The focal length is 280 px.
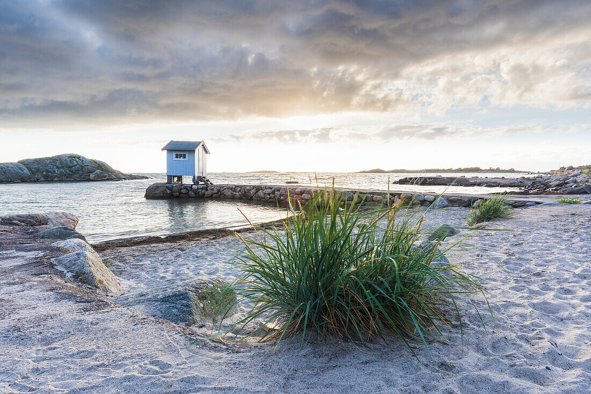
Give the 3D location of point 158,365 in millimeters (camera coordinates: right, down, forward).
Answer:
(-883, 1088, 1793)

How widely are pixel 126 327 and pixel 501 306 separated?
3345 mm

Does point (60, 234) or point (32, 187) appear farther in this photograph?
point (32, 187)

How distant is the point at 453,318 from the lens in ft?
7.76

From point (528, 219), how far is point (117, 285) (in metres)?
8.87

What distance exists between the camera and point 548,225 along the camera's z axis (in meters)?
6.07

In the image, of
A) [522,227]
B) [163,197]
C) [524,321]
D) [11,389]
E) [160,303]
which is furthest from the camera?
[163,197]

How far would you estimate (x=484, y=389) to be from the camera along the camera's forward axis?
155cm

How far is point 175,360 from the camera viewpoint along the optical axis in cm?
185

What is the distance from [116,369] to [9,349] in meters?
0.88

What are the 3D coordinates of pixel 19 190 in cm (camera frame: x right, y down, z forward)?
(-2707, -66, 2719)

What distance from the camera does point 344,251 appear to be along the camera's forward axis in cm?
206

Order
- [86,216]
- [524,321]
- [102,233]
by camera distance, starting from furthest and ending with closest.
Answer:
[86,216], [102,233], [524,321]

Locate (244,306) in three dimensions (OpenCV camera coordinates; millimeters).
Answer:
(-624, 1344, 3412)

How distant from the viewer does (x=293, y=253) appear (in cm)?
214

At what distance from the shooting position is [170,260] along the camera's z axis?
554 centimetres

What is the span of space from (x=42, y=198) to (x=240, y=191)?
13.8 m

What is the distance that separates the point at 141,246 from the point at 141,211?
8974 mm

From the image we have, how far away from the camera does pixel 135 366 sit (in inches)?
69.6

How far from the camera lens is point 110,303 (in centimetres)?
282

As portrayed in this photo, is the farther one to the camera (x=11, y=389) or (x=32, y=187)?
(x=32, y=187)

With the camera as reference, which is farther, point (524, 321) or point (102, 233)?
point (102, 233)

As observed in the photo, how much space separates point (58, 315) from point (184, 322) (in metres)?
1.06
